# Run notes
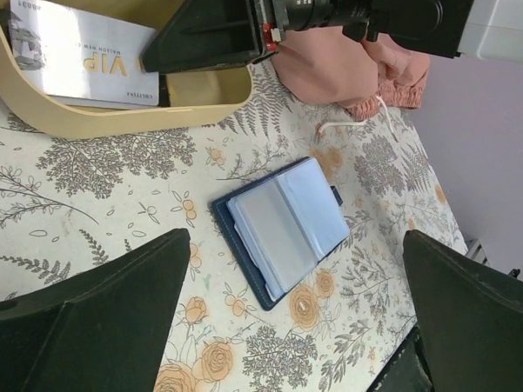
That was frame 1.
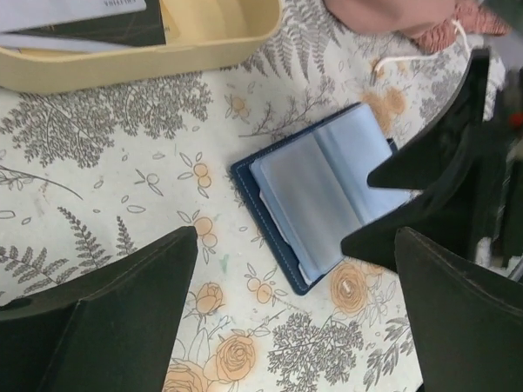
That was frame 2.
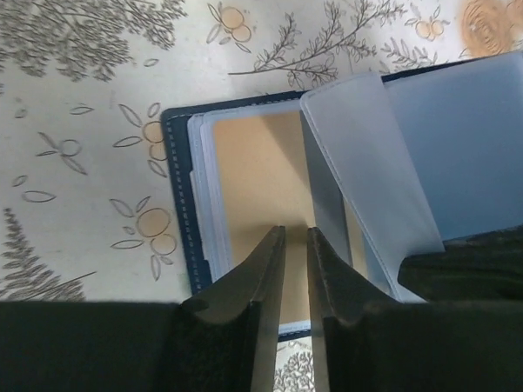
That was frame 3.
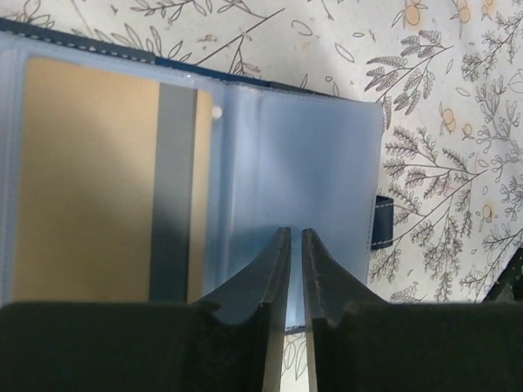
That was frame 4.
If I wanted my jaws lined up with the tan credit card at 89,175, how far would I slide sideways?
left by 61 mm

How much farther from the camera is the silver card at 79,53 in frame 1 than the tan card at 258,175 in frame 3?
79 mm

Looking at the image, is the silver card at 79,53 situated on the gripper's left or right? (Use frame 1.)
left

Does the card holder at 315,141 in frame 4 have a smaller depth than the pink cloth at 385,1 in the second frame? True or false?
true

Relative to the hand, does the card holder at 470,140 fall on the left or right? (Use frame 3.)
right

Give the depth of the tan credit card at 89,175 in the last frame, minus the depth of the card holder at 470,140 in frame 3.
-28 mm

